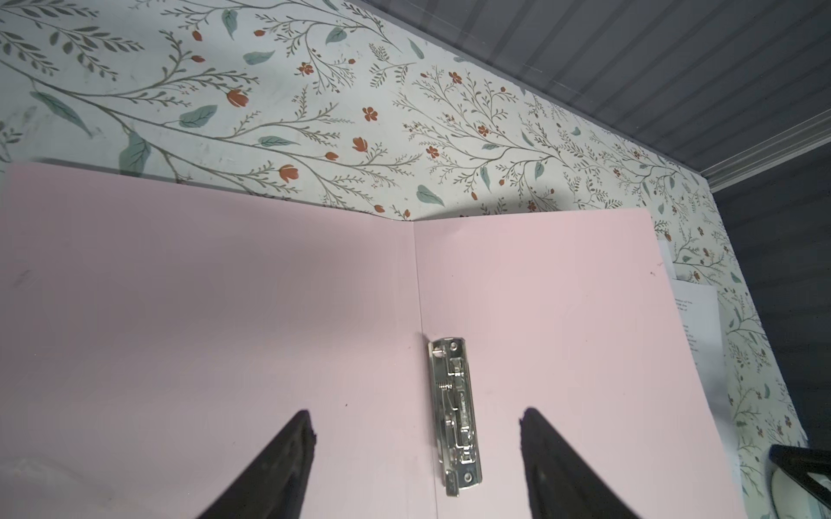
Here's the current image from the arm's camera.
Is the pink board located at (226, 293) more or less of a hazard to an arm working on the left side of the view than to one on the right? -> more
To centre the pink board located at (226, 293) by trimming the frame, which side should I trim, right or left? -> right
